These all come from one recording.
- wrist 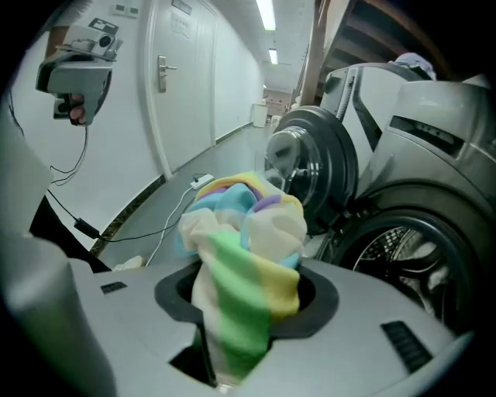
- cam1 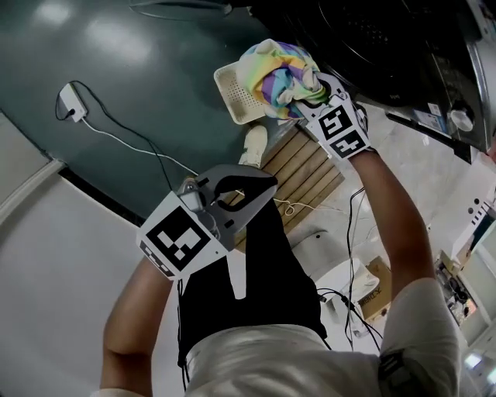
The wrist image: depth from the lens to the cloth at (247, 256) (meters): 0.071
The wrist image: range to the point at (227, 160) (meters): 1.477
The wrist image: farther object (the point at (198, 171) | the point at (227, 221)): point at (198, 171)
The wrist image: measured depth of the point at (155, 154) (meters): 0.843
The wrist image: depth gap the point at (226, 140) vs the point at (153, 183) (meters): 1.284
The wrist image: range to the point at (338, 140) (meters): 0.227
